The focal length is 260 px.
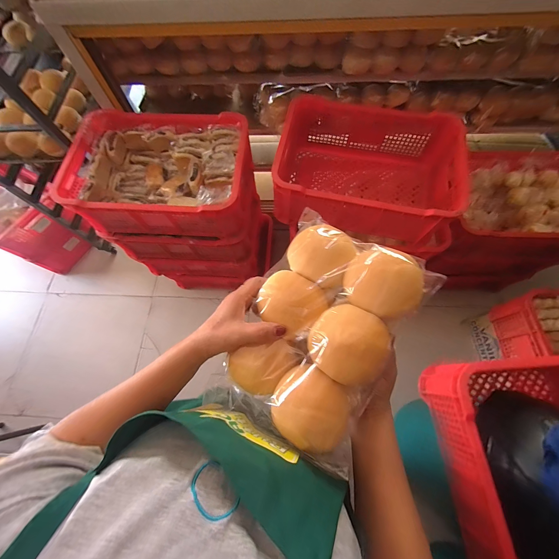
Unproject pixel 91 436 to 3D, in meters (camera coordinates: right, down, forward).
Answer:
(-0.207, 0.173, 0.280)

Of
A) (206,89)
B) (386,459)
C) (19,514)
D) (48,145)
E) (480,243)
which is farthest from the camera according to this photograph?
(206,89)

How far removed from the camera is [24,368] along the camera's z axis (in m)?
1.276

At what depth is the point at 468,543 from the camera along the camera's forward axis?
1.724 feet

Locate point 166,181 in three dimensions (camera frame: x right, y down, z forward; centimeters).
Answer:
(-35.9, -30.9, 80.8)

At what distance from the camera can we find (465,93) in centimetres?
92.2

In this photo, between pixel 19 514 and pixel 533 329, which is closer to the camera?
pixel 19 514

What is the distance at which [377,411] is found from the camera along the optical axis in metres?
0.336

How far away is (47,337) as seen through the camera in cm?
130.4

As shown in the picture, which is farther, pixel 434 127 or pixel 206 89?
pixel 206 89

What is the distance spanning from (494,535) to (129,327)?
1.534 metres

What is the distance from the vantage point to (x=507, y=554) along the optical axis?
423mm

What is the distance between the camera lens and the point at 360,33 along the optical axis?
0.742 m

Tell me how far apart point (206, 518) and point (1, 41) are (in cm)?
176.1

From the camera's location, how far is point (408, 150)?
2.920 feet

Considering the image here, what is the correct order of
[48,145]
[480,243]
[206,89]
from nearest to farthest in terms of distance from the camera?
1. [48,145]
2. [480,243]
3. [206,89]

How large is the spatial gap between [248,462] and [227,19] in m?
1.043

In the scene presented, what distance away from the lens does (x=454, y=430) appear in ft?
1.839

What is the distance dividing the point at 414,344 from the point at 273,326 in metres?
1.327

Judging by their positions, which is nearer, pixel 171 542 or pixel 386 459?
pixel 171 542

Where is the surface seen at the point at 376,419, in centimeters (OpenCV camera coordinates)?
(12.6, 18.3, 33.4)

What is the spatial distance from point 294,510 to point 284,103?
104.4 centimetres

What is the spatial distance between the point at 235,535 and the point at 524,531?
607mm
